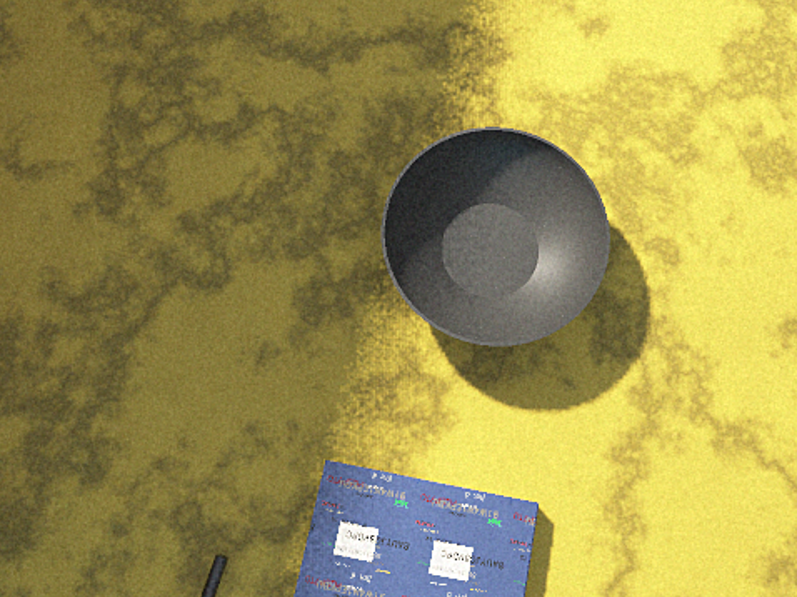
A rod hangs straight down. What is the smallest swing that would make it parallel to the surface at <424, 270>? Approximately 53°.
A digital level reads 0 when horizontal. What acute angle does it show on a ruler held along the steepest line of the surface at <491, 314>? Approximately 36°.
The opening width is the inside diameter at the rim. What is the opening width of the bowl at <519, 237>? Approximately 14 cm.
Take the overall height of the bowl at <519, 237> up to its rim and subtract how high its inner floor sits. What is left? Approximately 4 cm.
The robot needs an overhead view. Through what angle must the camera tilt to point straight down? Approximately 13°.
